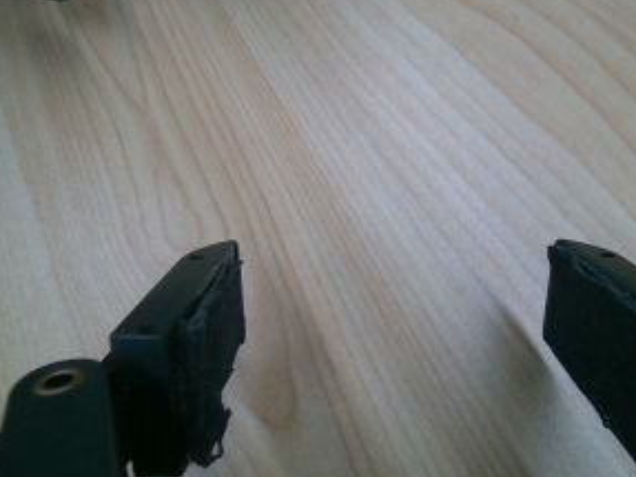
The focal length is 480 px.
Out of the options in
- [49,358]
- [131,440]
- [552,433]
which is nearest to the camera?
[131,440]

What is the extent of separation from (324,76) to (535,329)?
9.5 centimetres

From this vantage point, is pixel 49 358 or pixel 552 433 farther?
pixel 49 358

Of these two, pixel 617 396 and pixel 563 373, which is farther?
pixel 563 373

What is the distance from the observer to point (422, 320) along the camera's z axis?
0.113 meters

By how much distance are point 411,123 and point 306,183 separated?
3.5 centimetres

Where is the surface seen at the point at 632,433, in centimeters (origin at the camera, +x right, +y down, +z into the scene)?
(4.5, 2.8, 6.5)

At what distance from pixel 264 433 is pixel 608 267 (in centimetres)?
7.6

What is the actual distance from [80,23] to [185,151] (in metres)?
0.072

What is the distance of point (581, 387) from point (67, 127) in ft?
0.498

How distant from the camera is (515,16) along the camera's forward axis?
153 millimetres

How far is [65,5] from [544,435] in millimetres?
200

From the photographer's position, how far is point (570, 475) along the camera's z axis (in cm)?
9.5

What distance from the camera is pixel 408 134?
0.136m

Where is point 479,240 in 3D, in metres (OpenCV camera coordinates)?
(0.041, 0.001, 0.120)

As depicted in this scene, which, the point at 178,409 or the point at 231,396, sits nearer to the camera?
the point at 178,409

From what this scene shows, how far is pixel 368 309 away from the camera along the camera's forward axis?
0.115 metres

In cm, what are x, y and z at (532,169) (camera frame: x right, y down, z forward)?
(5.9, -1.9, 12.7)

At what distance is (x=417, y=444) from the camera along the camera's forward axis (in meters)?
0.101

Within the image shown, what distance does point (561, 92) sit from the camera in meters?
0.137

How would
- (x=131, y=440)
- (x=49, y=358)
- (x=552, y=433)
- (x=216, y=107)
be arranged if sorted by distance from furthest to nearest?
(x=216, y=107)
(x=49, y=358)
(x=552, y=433)
(x=131, y=440)

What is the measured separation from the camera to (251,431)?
10.6 centimetres

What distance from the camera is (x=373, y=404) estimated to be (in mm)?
106
